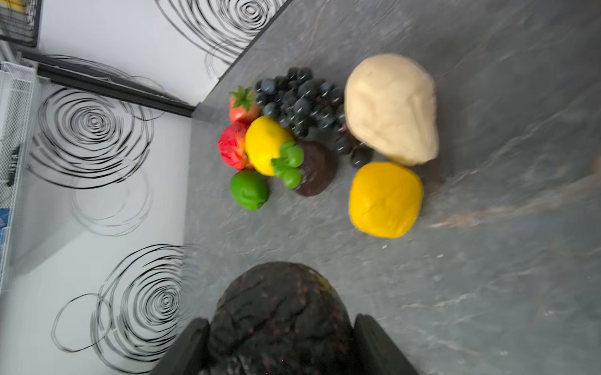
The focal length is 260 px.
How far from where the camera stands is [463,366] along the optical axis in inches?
7.51

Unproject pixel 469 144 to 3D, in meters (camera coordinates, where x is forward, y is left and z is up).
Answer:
(0.199, -0.122, 0.029)

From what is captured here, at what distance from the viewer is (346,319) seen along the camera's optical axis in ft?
0.28

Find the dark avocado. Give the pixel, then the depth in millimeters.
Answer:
[280, 312], 78 millimeters

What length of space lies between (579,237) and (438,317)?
3.79 inches

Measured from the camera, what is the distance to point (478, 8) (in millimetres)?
202

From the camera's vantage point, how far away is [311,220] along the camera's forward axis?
322 millimetres

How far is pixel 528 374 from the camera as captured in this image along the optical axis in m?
0.17

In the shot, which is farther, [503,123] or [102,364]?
[102,364]

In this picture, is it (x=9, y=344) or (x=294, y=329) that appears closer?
(x=294, y=329)

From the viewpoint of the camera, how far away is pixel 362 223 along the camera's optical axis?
209mm

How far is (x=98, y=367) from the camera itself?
61.5 cm

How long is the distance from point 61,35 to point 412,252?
803 mm

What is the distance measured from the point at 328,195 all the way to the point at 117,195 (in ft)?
2.14

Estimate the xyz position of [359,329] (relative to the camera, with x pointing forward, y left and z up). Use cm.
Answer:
(8.8, -1.9, -4.4)

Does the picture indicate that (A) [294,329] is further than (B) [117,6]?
No

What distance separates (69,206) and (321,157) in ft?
2.27

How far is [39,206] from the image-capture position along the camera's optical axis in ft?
1.88
